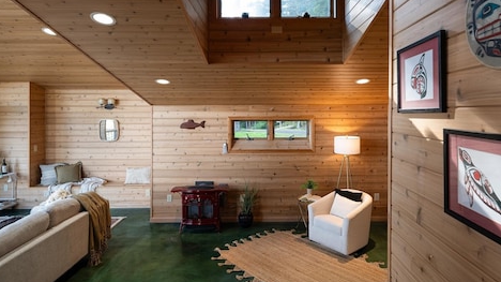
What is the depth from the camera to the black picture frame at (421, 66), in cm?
122.9
